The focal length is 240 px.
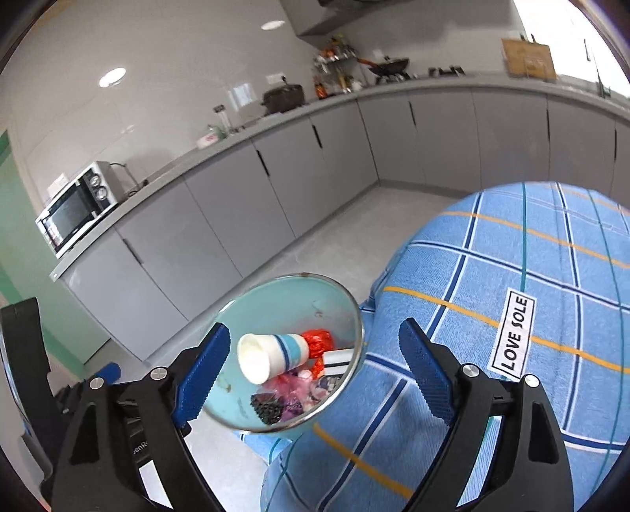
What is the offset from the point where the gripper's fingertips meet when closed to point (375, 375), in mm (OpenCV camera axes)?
(50, 57, 46)

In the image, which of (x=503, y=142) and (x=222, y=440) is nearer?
(x=222, y=440)

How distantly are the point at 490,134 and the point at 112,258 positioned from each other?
6.423ft

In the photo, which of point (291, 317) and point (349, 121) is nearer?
point (291, 317)

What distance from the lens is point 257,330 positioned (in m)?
0.375

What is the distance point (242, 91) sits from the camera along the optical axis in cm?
143.3

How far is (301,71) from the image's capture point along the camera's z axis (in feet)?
5.373

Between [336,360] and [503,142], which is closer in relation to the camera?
[336,360]

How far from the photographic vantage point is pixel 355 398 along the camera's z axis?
0.565 ft

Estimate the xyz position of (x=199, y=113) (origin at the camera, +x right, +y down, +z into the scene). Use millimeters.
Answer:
(-766, -996, 1313)

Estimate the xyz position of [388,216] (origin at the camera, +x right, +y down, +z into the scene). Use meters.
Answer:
(0.485, -0.271, 1.488)

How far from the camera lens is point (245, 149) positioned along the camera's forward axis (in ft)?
3.577

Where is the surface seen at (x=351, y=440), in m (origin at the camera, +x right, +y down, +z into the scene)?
(0.030, 0.138, 0.146)

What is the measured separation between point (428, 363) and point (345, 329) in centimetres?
27.7

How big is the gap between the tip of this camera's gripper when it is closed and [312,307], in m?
0.236

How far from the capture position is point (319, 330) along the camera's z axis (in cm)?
37.9

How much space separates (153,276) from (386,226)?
1.313 m

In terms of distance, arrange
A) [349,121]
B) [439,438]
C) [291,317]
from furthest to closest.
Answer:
[349,121] → [291,317] → [439,438]

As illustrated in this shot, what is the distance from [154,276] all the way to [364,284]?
1013mm

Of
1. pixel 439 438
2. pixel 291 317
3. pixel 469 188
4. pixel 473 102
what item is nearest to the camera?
pixel 439 438

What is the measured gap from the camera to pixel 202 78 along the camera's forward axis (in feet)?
3.985

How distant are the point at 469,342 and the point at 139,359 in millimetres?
1473

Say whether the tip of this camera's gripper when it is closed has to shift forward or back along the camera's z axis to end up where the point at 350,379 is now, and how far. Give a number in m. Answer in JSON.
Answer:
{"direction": "forward", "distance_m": 0.070}

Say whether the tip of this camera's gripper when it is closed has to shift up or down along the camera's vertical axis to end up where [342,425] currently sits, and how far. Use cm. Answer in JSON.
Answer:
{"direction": "down", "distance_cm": 9.7}

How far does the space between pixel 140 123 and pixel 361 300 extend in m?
1.689

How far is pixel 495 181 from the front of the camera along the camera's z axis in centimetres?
104.9

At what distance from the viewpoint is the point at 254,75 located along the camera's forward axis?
4.694 ft
